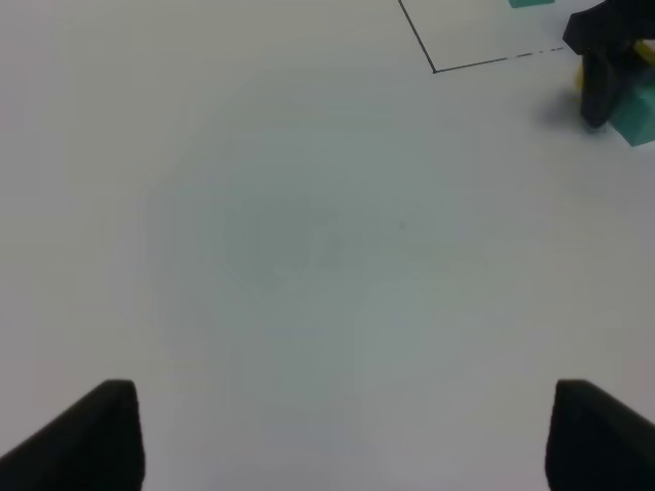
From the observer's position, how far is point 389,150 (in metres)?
0.483

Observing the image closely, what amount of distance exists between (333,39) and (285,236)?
242 mm

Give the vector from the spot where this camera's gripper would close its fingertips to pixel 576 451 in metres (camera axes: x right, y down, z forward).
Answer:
(0.035, 0.002, -0.025)

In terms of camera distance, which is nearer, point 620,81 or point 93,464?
point 93,464

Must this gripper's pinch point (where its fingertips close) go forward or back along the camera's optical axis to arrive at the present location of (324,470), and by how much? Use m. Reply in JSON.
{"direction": "forward", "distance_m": 0.203}

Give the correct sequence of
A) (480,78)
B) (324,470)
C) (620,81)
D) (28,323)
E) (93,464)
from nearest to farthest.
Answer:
(93,464) → (324,470) → (28,323) → (620,81) → (480,78)

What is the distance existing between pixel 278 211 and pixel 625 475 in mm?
371

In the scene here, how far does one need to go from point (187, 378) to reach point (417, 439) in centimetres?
13.5

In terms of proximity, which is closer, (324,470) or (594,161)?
(324,470)

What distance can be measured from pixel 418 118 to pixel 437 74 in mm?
63

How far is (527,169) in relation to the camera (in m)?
0.470

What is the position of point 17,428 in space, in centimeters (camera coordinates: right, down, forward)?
(-17.2, 9.8, 34.3)

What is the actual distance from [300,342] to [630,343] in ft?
0.650

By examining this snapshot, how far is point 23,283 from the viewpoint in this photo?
0.404 metres

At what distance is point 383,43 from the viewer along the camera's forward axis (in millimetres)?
575

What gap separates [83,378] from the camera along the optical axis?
36.1 cm

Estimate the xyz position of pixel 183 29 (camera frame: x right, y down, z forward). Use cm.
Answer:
(-14.1, -20.8, 59.1)

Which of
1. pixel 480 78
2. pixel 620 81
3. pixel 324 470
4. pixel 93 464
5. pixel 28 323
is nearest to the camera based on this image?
pixel 93 464

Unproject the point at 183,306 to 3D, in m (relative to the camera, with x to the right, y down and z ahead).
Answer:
(-0.094, 0.036, 0.393)

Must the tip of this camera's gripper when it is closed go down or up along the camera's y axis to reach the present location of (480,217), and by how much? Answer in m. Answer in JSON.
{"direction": "up", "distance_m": 0.053}

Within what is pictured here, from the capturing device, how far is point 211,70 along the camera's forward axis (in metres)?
0.550

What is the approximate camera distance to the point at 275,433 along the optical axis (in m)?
0.340

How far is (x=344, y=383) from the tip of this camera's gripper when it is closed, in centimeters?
24.0

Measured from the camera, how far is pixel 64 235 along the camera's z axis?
43.0 centimetres

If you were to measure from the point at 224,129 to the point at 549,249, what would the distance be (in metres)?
0.264

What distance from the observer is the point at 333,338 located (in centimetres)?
37.8

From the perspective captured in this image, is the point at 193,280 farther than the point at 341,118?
No
